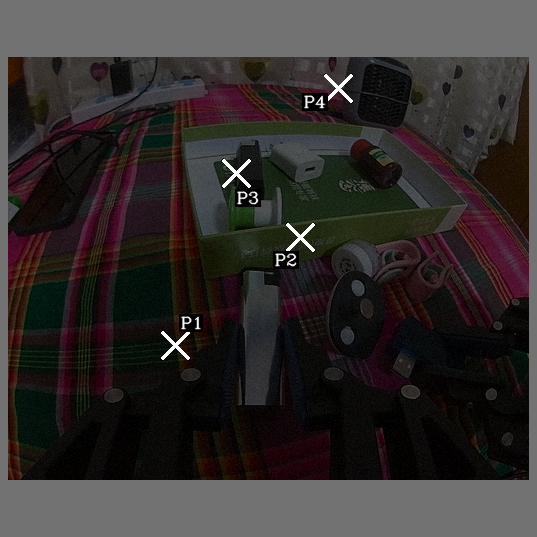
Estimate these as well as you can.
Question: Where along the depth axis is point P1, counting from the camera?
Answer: 12.1 cm

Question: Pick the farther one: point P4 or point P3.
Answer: Point P4

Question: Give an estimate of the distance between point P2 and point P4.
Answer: 58.8 cm

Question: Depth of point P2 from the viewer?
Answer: 14.0 cm

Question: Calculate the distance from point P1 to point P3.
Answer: 12.7 cm

